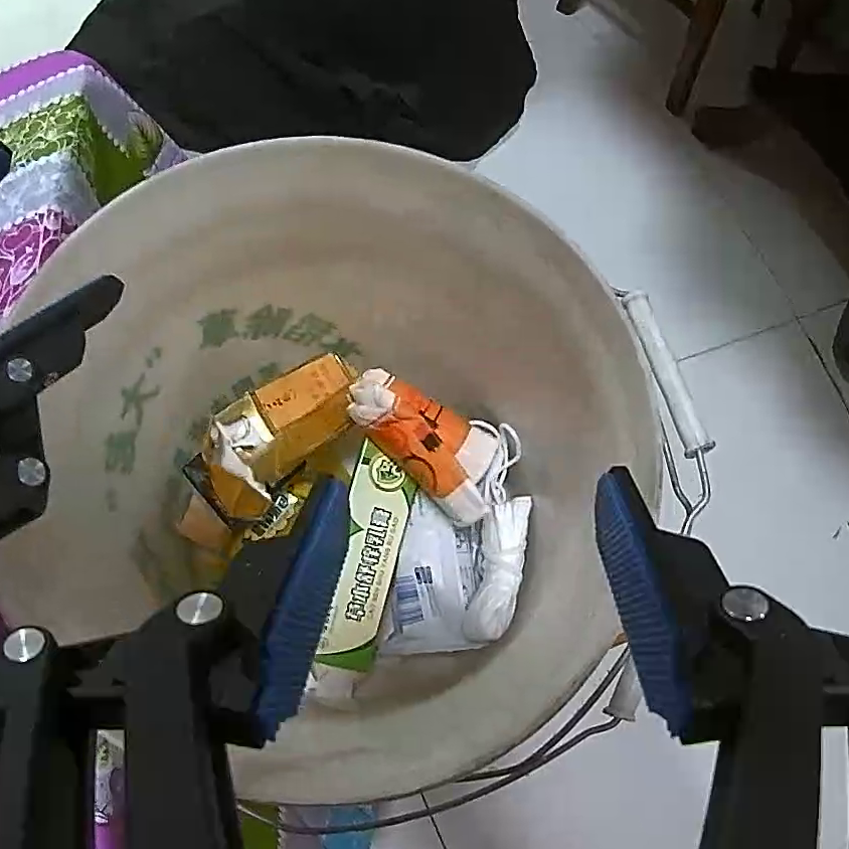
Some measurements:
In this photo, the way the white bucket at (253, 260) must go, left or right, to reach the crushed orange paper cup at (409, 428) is right.
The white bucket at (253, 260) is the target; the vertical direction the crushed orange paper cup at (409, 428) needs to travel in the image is up.
